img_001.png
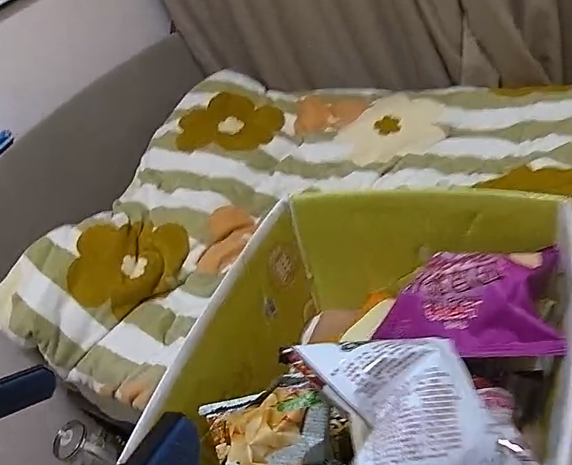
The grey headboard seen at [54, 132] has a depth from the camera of 114.8 centimeters.
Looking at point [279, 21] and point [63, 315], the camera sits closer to point [63, 315].
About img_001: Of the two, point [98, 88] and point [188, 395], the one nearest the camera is point [188, 395].
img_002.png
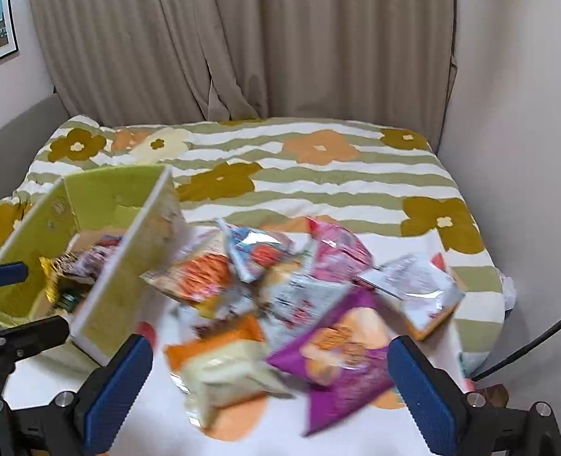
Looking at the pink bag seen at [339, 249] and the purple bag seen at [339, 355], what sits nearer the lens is the purple bag.
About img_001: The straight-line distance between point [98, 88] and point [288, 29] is 64.2 centimeters.
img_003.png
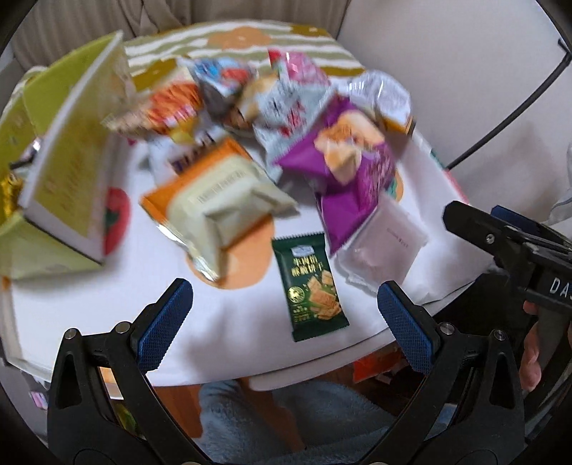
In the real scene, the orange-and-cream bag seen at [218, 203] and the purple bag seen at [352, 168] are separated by 10.6 centimeters, point to point.
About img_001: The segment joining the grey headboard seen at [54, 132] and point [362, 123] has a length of 84.8 centimeters.
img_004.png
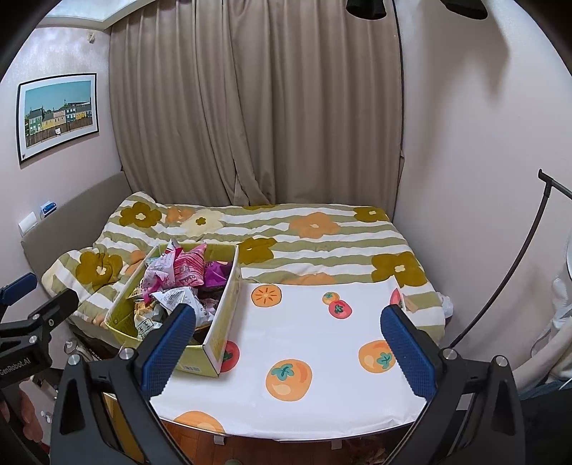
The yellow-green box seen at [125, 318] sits 38.6 centimeters from the camera.
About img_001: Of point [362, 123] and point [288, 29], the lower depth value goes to point [362, 123].
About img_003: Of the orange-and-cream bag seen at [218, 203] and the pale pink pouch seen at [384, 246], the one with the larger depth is the pale pink pouch.
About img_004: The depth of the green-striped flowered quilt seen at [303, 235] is 116.0 centimeters.
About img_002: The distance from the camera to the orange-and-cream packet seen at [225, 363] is 25.2 centimeters.
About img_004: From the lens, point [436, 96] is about 72.7 centimeters away.
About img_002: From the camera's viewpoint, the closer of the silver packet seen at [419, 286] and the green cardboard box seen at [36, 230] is the silver packet.
